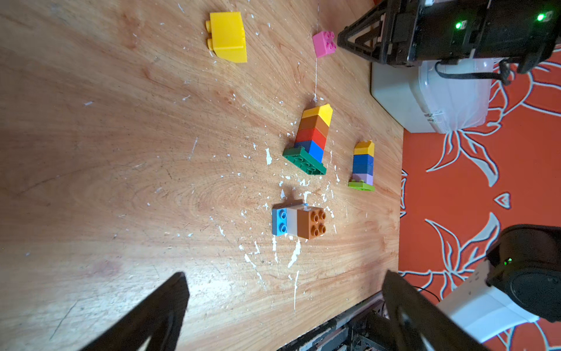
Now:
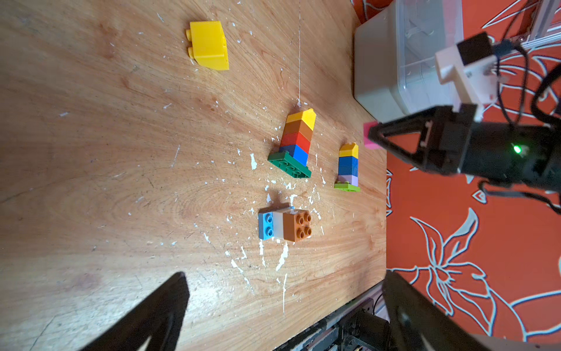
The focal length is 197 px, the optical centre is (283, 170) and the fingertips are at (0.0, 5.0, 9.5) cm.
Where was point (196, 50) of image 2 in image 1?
[215, 41]
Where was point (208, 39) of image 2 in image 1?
[227, 30]
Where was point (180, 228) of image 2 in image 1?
[196, 220]
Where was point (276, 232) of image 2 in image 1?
[289, 228]
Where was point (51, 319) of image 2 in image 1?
[74, 303]
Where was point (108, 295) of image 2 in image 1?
[127, 283]
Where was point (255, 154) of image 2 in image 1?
[270, 149]
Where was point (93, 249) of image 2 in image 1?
[114, 237]
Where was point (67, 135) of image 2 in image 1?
[91, 124]
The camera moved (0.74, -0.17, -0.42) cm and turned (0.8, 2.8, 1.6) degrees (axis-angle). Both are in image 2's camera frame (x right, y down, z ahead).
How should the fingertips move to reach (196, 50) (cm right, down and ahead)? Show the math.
Same point in image 1: (215, 41)
Lens distortion: small
Without the rotation = (215, 41) rotated by (-0.8, -2.8, -1.6) degrees = (201, 45)
Shift in x = 201 - 196 = 5 px, too small to triangulate
Depth ≈ 19.1 cm
Right of the camera ≈ -8.5 cm
Down from the camera ≈ -10.9 cm
From the fingertips = (right, down, depth) - fingertips = (-8.5, -10.9, 19.1) - (0.0, 5.0, 9.5) = (-8.5, -15.9, 9.6) cm
Is that point where the fingertips would close? no
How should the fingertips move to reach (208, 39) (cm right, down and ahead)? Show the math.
Same point in image 1: (227, 30)
Lens distortion: small
Without the rotation = (227, 30) rotated by (-0.8, -2.8, -1.6) degrees = (213, 34)
Shift in x = 213 - 208 = 5 px, too small to triangulate
Depth ≈ 19.3 cm
Right of the camera ≈ -7.4 cm
Down from the camera ≈ -12.1 cm
From the fingertips = (right, down, depth) - fingertips = (-7.4, -12.1, 19.3) - (0.0, 5.0, 9.5) = (-7.4, -17.1, 9.8) cm
Is that point where the fingertips would close? no
